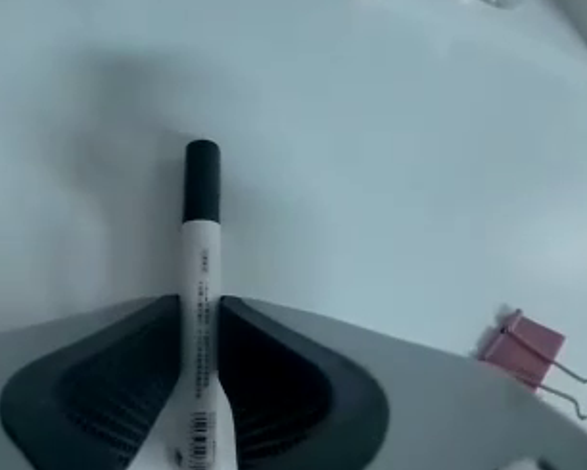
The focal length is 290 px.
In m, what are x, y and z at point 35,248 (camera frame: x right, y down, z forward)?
(-0.123, 0.014, 0.109)

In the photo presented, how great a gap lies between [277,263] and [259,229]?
0.055 ft

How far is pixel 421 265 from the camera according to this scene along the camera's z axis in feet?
0.450

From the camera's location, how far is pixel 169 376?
103 millimetres

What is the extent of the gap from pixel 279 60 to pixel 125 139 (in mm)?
107

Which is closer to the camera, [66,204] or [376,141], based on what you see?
[66,204]

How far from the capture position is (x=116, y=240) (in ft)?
0.387

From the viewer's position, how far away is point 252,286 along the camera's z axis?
0.405 ft

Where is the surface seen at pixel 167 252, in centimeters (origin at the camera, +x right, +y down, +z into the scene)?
(-5.4, 0.9, 12.1)

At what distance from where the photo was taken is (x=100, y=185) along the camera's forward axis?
0.403 ft

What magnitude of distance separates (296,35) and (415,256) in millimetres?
154

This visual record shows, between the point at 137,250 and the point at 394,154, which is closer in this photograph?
the point at 137,250

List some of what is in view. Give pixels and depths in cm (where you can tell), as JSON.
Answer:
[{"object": "pink binder clip", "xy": [526, 350]}, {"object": "white desk", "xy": [363, 154], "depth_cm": 14.8}, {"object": "black cap", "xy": [202, 183], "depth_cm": 11.4}]

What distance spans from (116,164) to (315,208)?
0.340 ft

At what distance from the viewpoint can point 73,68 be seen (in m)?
0.138

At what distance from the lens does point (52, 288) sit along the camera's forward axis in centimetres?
10.7

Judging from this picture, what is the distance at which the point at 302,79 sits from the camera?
0.158 meters
